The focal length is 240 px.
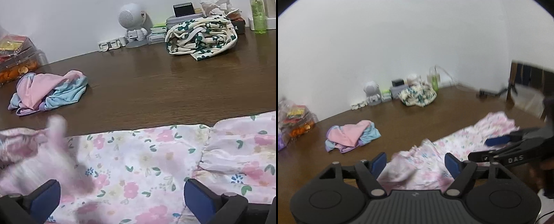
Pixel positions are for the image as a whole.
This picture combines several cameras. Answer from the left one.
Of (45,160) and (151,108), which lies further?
(151,108)

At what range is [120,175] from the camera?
200 mm

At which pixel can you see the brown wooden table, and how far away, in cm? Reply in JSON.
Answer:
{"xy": [187, 87], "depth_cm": 35.8}

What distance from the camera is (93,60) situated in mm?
704

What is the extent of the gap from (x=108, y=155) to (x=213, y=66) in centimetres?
27.5

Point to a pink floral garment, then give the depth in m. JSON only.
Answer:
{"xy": [155, 164], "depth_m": 0.192}

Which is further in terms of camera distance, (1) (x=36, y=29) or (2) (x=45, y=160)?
(1) (x=36, y=29)

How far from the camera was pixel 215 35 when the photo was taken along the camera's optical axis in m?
0.46

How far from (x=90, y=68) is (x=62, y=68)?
0.17 metres

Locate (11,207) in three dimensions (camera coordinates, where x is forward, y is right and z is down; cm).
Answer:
(7.6, -4.7, 3.6)

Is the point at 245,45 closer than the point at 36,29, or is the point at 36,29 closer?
the point at 245,45

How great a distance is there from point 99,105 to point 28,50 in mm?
640

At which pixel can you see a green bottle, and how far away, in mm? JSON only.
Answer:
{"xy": [258, 13], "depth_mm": 519}

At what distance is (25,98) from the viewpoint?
0.45 meters

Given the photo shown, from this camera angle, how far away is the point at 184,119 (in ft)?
0.92

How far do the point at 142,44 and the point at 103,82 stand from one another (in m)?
0.27

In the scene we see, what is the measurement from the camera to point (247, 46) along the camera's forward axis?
462mm

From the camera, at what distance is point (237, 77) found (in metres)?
0.34

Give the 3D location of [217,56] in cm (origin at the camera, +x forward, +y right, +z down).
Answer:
(45.1, 15.7, -11.2)

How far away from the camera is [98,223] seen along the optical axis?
0.527ft
